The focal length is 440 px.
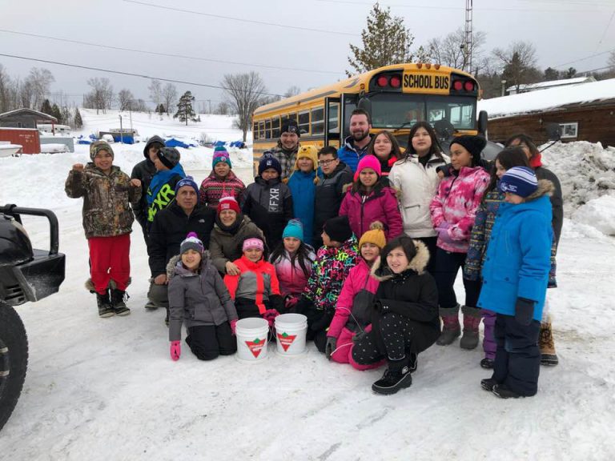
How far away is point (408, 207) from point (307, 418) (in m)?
2.03

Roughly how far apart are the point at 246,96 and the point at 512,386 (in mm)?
64260

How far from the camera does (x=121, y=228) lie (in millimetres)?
4527

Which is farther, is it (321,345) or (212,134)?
(212,134)

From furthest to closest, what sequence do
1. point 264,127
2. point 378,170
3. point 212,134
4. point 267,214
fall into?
point 212,134, point 264,127, point 267,214, point 378,170

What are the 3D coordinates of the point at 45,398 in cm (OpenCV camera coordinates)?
(-176, 113, 297)

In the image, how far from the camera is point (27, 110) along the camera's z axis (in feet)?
163

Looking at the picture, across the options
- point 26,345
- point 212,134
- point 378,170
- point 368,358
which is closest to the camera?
point 26,345

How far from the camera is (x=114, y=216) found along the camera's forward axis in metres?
4.50

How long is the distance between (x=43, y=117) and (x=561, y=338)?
60238mm

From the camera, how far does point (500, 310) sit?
9.31ft

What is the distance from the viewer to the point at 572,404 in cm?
274

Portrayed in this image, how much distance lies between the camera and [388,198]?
3773mm

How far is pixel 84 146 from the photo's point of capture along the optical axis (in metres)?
41.5

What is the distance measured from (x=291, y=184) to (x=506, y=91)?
44.3 m

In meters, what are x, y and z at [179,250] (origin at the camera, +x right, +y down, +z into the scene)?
(-1.19, 0.19, 4.12)

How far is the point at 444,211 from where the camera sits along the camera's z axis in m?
3.62

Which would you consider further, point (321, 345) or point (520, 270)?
point (321, 345)

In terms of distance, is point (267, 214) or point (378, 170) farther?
point (267, 214)

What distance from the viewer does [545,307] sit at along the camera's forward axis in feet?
10.3

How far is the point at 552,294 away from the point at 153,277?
4228 millimetres

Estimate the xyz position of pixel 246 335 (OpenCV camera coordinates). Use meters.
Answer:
(-0.48, 0.82, 3.47)

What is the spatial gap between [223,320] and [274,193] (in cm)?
146
